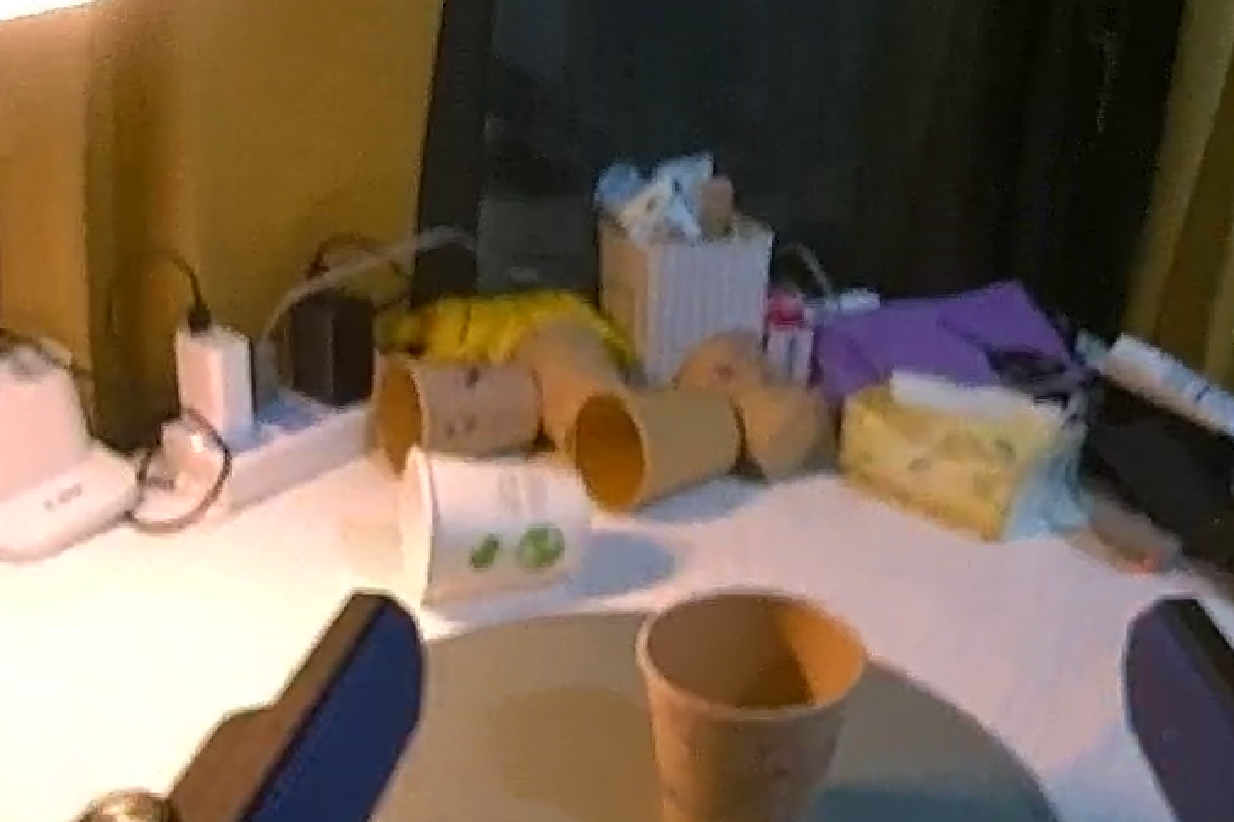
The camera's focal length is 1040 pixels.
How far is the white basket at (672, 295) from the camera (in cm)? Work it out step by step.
True span ≈ 11.6 cm
Opposite edges: (603, 303), (765, 297)
Span in pixels = √((765 - 603)² + (303 - 297)²) = 162 px
Depth = focal length · true span / span in pixels = 1040 · 11.6 / 162 = 74.5 cm
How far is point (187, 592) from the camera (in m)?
0.45
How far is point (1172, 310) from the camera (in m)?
1.26
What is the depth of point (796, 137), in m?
1.09
